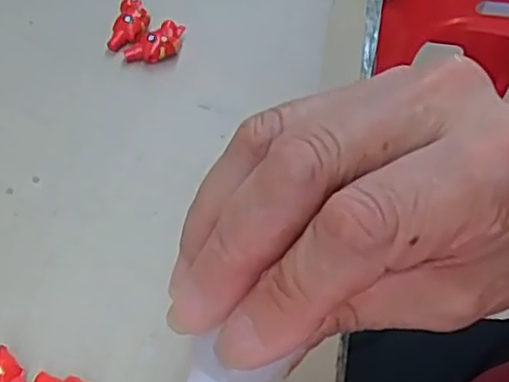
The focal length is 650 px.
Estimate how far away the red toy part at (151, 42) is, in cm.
36.3
